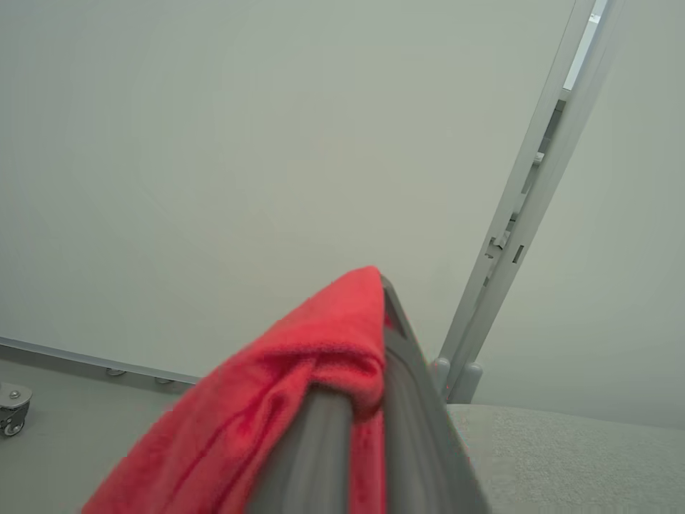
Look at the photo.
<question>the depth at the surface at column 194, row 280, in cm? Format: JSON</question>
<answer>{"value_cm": 64.8}</answer>
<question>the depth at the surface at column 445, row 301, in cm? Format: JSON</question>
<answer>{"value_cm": 65.9}</answer>
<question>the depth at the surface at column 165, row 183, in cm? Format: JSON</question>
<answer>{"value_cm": 58.5}</answer>
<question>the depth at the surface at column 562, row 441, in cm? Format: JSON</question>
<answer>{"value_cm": 38.1}</answer>
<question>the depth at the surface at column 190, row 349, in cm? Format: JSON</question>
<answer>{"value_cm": 70.2}</answer>
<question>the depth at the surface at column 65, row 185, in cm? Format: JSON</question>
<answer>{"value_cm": 58.6}</answer>
